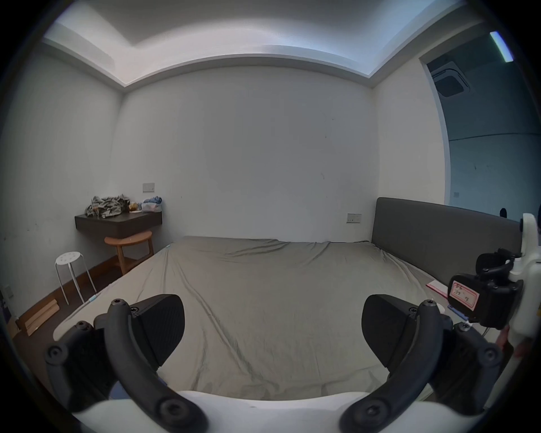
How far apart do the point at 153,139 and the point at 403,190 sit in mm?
2543

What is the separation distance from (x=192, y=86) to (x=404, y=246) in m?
2.60

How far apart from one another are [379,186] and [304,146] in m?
0.93

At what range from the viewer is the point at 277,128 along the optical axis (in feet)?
4.46

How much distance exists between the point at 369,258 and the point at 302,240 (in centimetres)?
65.5

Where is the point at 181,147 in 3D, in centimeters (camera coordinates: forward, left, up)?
(134.7, 89.1, 69.8)

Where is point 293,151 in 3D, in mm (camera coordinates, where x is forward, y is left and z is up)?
(1401, -210, 612)

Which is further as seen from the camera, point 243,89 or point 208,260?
point 243,89

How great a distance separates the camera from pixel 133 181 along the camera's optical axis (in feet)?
4.47

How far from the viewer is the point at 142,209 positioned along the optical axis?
4.228 feet

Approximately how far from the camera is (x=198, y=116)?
1302mm

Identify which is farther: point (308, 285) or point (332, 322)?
point (308, 285)

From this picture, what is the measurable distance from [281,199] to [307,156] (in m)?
0.48

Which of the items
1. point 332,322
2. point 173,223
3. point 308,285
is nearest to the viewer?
point 332,322

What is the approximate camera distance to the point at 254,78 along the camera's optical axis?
125.5cm

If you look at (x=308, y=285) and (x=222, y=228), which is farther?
(x=222, y=228)

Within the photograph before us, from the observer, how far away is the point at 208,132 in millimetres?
1339

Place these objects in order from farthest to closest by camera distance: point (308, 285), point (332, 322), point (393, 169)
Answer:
point (393, 169) → point (308, 285) → point (332, 322)

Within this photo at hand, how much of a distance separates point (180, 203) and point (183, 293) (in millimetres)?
1068

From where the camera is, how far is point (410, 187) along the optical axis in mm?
1014

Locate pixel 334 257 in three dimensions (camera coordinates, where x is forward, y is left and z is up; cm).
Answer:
(117.1, -50.2, -31.7)

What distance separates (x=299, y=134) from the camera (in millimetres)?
1376

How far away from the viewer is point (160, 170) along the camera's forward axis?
4.499 ft
